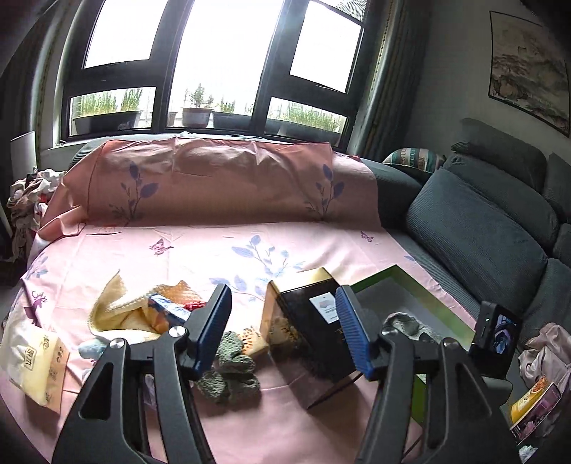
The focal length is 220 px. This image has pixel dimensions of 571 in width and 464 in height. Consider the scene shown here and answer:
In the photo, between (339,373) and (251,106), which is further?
(251,106)

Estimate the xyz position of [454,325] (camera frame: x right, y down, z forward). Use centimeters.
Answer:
(33.9, 18.4, 31.4)

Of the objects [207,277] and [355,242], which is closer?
[207,277]

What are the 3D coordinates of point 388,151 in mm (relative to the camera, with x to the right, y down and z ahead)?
(668, -537, 1241)

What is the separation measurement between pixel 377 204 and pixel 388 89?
0.842m

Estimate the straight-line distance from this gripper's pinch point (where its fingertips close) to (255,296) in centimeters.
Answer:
27.2

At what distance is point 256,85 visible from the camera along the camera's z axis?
1.066 metres

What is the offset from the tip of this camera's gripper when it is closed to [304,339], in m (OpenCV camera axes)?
(0.019, 0.073, 0.073)

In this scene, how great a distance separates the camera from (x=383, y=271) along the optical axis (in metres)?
0.419

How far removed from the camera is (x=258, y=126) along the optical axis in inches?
45.98

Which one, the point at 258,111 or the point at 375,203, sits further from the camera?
the point at 258,111

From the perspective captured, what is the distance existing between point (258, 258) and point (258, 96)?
3.341 ft

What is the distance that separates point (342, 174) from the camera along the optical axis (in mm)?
702

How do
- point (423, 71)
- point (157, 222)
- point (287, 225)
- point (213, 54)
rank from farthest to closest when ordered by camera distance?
point (423, 71) → point (213, 54) → point (287, 225) → point (157, 222)

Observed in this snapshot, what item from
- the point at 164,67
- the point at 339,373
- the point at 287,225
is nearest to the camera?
the point at 339,373

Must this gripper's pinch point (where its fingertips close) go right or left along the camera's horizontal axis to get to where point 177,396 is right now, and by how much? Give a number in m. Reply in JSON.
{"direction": "left", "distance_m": 0.033}

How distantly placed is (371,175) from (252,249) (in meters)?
0.554

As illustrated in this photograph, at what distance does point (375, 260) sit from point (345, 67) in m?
1.318

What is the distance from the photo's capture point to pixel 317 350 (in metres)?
0.190

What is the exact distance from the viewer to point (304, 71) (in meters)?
1.057

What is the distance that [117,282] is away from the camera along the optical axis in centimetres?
23.7

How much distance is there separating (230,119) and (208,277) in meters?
1.087

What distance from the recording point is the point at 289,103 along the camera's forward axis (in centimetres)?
118.5

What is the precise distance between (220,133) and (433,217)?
1179 millimetres

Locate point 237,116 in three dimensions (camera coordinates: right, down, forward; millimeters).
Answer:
(-285, -694, 1149)

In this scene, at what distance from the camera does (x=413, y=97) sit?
1103 millimetres

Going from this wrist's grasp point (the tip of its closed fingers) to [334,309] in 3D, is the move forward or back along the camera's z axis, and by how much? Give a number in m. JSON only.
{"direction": "forward", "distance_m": 0.102}
